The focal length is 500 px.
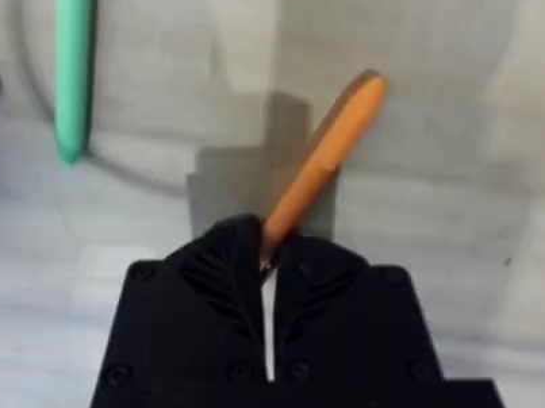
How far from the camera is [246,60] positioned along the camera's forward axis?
0.167 m

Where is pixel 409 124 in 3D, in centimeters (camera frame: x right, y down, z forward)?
(4.9, -2.9, 17.9)

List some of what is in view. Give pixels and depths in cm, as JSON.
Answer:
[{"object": "orange pen", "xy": [321, 149], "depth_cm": 19.1}]

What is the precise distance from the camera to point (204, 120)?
0.181m

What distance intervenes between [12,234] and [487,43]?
201mm

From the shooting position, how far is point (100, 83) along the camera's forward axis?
17.3cm

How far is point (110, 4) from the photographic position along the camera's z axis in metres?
0.158

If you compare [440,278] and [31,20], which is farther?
[440,278]

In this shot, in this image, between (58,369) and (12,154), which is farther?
(58,369)

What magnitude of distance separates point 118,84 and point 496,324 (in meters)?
0.201

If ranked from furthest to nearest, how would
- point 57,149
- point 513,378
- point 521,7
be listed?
1. point 513,378
2. point 57,149
3. point 521,7

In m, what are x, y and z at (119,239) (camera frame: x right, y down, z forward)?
(-0.067, 0.016, 0.215)

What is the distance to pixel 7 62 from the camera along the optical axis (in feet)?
0.556

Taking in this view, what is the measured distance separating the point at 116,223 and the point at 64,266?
1.52 inches

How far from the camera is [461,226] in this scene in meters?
0.205

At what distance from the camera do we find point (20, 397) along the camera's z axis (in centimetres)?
28.5

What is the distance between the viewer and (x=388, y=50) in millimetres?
164

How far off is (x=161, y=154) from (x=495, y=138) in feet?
0.408
